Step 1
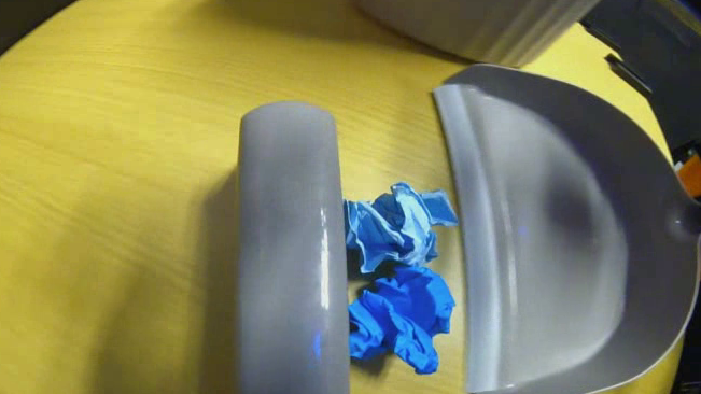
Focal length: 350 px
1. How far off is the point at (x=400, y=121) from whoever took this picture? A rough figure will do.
I'd say 204 millimetres.
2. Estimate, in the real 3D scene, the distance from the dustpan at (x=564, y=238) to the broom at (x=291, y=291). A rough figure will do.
Around 189 millimetres.
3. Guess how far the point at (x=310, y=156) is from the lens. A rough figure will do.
123 millimetres or so.
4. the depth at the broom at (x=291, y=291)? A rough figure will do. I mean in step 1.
Somewhere near 99 millimetres.
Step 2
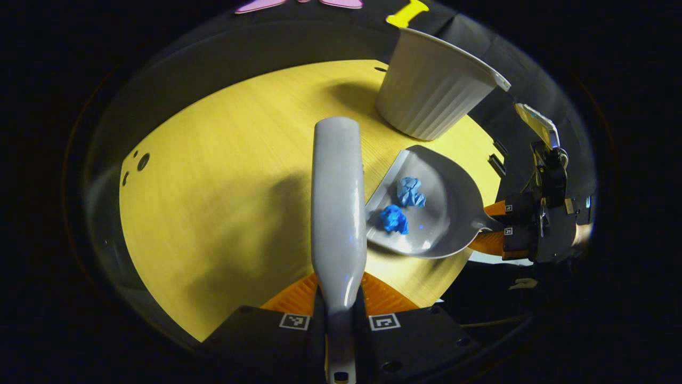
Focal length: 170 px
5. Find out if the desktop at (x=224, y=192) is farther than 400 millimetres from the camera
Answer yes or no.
no
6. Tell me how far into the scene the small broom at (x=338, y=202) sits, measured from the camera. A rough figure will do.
It's roughly 99 millimetres from the lens.
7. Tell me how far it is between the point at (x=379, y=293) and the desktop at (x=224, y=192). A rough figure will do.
Somewhere around 235 millimetres.
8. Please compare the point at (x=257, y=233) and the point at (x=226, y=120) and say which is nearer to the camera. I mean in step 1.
The closer one is the point at (x=257, y=233).
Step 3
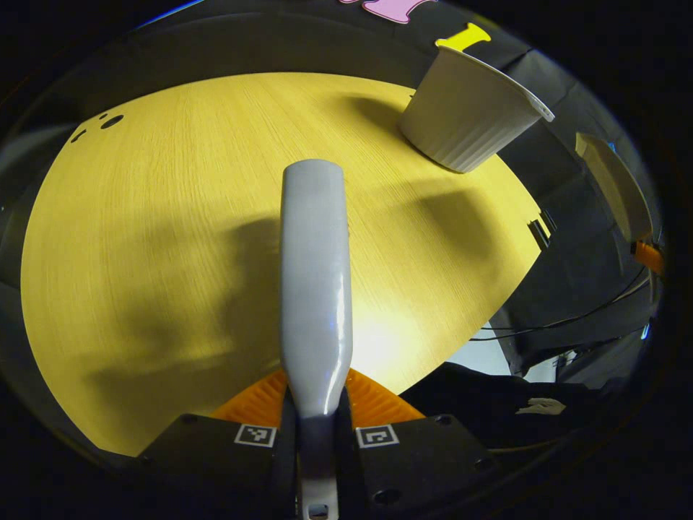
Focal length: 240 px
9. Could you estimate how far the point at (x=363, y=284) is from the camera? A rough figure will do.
221 millimetres, roughly.
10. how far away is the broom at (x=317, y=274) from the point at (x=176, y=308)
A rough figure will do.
I get 148 millimetres.
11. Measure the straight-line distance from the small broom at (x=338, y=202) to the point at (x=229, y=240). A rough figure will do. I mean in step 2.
It's about 177 millimetres.
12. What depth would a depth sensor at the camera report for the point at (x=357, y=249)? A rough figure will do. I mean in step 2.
It's 93 millimetres away.
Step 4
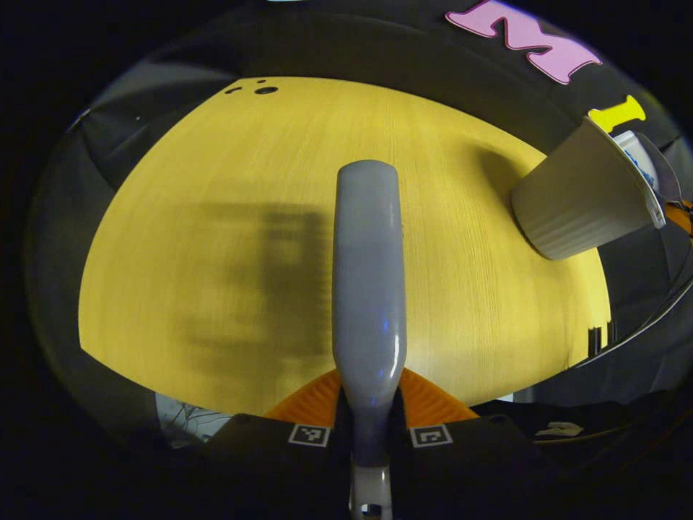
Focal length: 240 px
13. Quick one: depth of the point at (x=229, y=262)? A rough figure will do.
Roughly 206 millimetres.
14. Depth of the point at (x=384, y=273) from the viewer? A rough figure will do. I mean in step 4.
About 103 millimetres from the camera.
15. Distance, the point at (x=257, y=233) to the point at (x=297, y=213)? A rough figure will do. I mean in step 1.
About 15 millimetres.
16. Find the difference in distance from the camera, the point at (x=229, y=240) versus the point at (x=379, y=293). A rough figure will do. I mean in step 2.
90 millimetres, approximately.
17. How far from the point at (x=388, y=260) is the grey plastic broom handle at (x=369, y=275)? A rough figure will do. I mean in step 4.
Around 12 millimetres, point to point.
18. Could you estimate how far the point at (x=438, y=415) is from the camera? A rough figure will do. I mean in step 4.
It's about 73 millimetres away.
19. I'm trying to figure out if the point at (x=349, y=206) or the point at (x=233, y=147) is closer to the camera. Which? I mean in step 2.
The point at (x=349, y=206) is closest.
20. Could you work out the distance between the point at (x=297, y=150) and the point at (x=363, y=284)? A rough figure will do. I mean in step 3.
204 millimetres or so.
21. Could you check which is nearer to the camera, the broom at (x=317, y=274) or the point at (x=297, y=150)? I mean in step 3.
It's the broom at (x=317, y=274).
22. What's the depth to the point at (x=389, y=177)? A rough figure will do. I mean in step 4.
I'd say 118 millimetres.
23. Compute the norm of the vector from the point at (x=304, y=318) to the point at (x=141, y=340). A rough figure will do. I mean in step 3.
Estimated: 173 millimetres.
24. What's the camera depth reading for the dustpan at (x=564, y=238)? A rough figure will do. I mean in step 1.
I'd say 197 millimetres.
